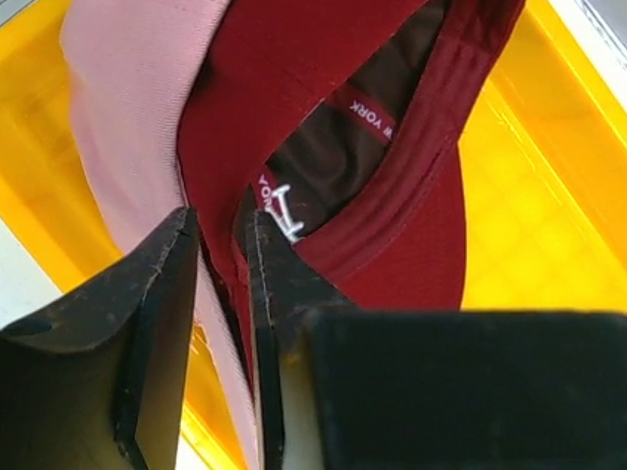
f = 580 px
1. How far in front of the end effector tip, along its axis, is the pink cap seen at (157, 33)? Give it in cm. Number only.
5.5
2. How far ahead of your fingertips is the yellow tray seen at (578, 184), counting only the way the gripper faces? Give it in cm. Number only.
10.7
3. Is it a move to the right to line the TCP up with the dark red cap seen at (372, 20)? Write 1 for yes and 0 for no.
1
4. Right or left: which way to slide the gripper toward the yellow tray seen at (578, 184)?
right
5. Depth to the dark red cap seen at (372, 20), please. Give it in cm. Number only.
14.0
6. Which side of the fingers is the pink cap seen at (157, 33) on, and how far over? Give it in cm. Number only. Use signs: + is left.
2.0
